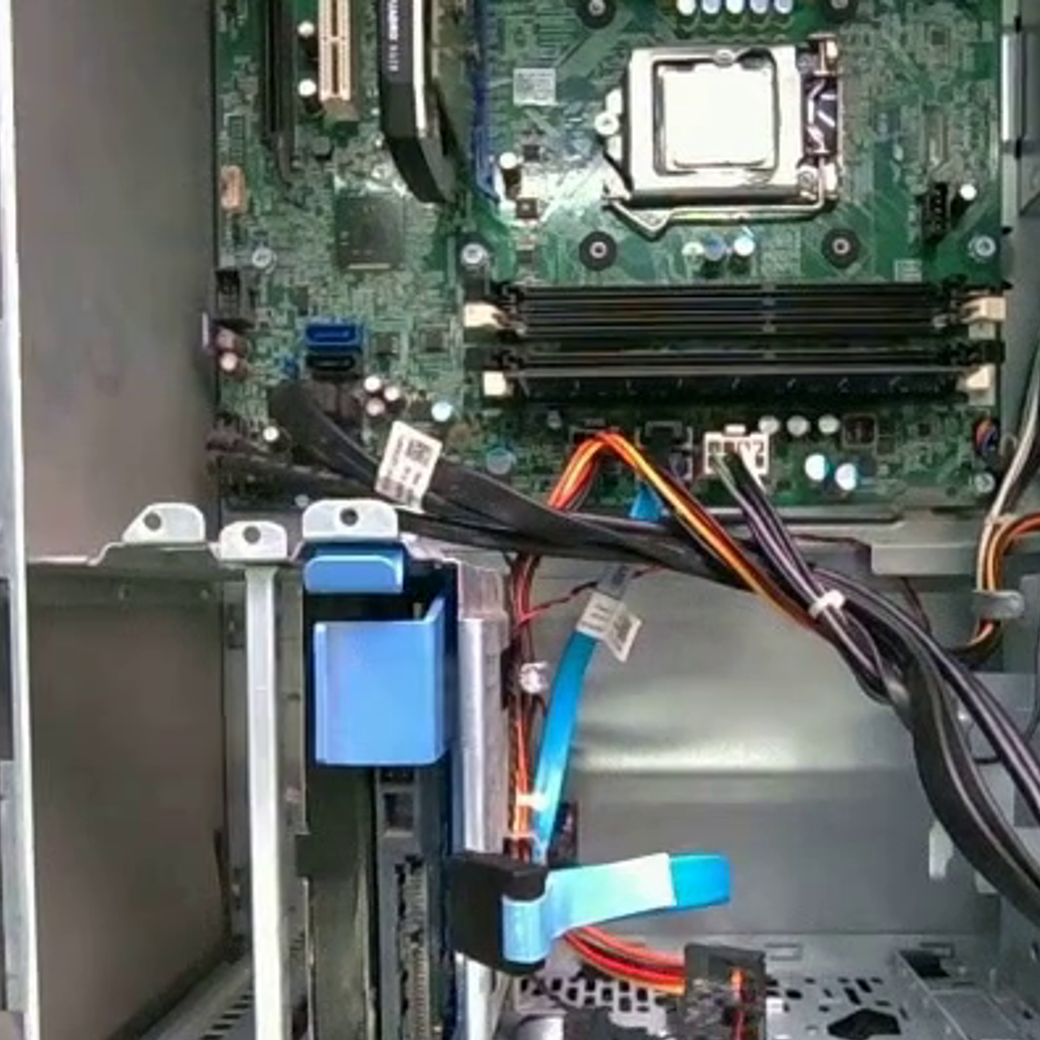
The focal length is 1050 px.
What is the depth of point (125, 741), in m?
0.27
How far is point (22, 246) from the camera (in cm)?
21.4
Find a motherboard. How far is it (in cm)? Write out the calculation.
Pixel: (691, 225)
Opposite edges: (219, 256), (1001, 256)
Apparent size = 1001 - 219 = 782 px
True size ≈ 24.4 cm
Depth = focal length · true size / apparent size = 1050 · 24.4 / 782 = 32.8 cm
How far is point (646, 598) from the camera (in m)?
0.35
